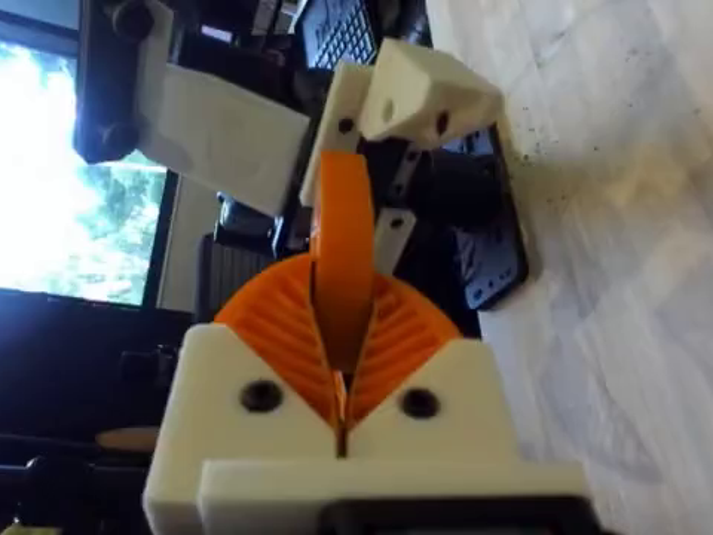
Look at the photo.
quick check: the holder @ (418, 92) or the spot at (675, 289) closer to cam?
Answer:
In the comparison between the holder @ (418, 92) and the spot at (675, 289), the closer to the camera is the holder @ (418, 92).
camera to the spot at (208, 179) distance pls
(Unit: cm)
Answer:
The spot at (208, 179) lies at roughly 29.5cm from the camera.
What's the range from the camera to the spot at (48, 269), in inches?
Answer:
The estimated depth of the spot at (48, 269) from the camera is 107.9in.
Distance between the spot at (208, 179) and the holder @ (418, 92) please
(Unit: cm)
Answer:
The 3D distance between the spot at (208, 179) and the holder @ (418, 92) comes to 13.6cm.
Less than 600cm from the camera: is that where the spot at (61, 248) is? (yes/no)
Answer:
Yes
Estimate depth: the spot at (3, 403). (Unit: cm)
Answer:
The depth of the spot at (3, 403) is 181.9cm.
